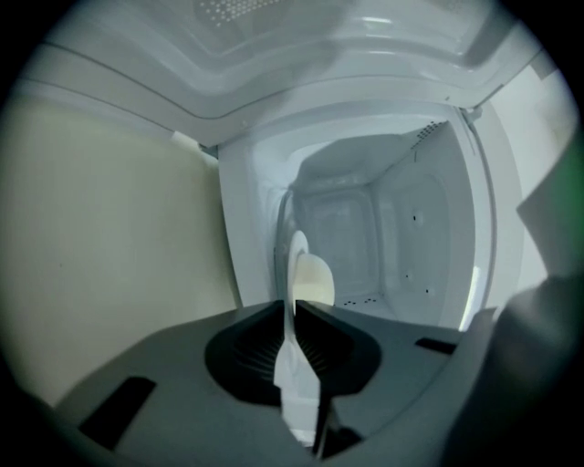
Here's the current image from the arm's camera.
Camera distance of pixel (394, 151)?
(A) 9 centimetres
(B) 14 centimetres
(B)

Seen from the camera, which is farther off, pixel (240, 206) or pixel (279, 115)?
(A) pixel (240, 206)
(B) pixel (279, 115)
(A)

How much distance lies between pixel (240, 206) and pixel (279, 115), point to point?
(A) 10 centimetres
(B) 7 centimetres
(B)

What's the distance to pixel (387, 282) from the camera position?
(A) 26 centimetres
(B) 14 centimetres
(A)

How far away from the viewer does pixel (313, 223) sit?
(A) 33 centimetres
(B) 16 centimetres
(A)

